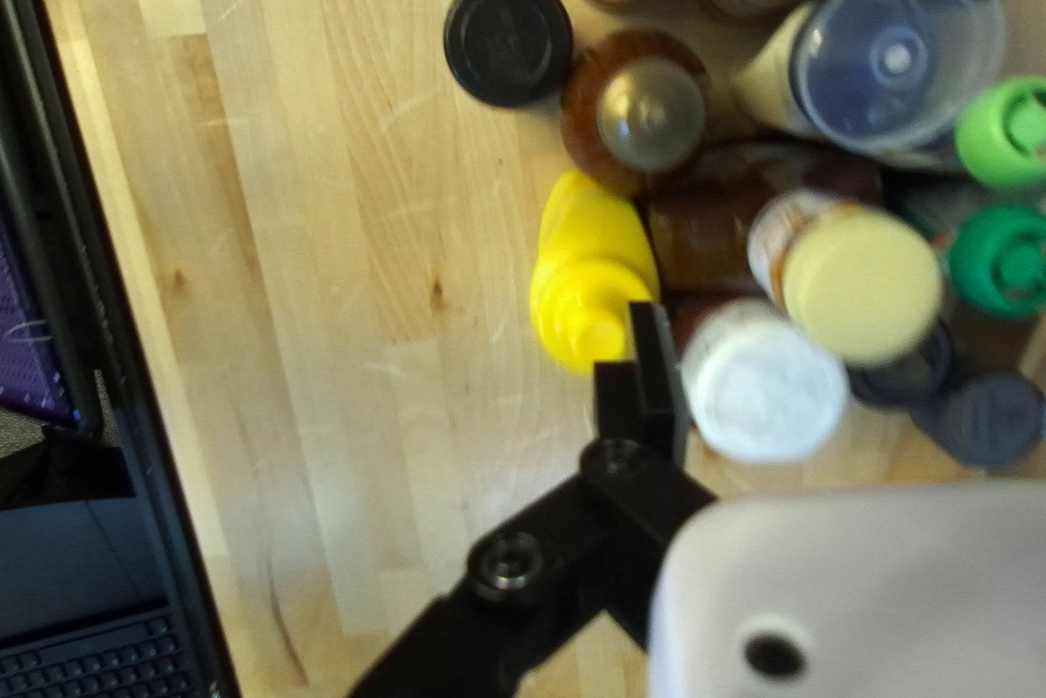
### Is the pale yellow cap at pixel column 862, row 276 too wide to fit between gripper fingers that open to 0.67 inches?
Yes.

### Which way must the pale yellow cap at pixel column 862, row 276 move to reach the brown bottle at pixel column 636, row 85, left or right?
left

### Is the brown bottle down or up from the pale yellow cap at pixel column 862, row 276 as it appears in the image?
up

